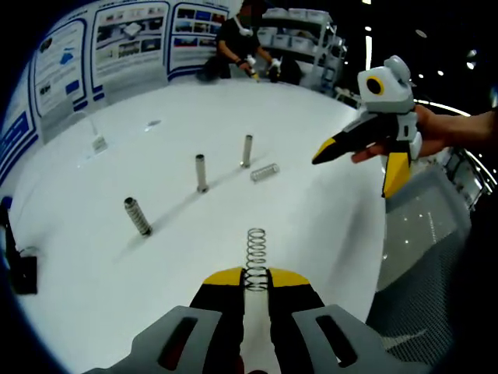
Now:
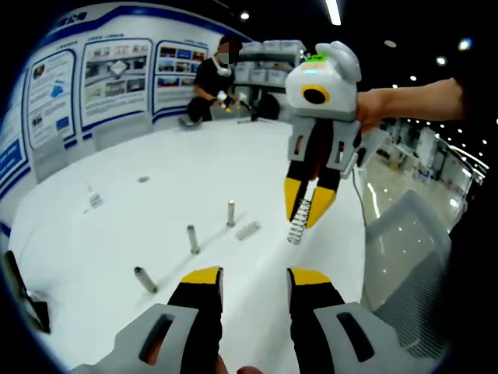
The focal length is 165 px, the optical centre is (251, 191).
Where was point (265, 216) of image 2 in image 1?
[285, 159]
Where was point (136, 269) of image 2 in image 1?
[127, 200]
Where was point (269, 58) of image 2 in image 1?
[294, 26]
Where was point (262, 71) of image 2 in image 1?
[285, 36]
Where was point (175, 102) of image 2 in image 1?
[192, 61]
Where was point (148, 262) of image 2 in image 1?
[146, 199]
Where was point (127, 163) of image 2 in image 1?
[138, 111]
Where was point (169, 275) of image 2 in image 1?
[168, 214]
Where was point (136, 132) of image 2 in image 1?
[150, 86]
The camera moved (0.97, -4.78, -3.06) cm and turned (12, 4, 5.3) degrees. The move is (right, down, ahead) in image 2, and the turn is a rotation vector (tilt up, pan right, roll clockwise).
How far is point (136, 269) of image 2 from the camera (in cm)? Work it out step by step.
Match in image 1: (127, 200)
Lens distortion: too large to triangulate
Depth by eye ≈ 14.7 cm
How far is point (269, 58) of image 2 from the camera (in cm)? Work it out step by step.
Match in image 1: (294, 26)
Lens distortion: too large to triangulate
Depth by eye ≈ 204.5 cm
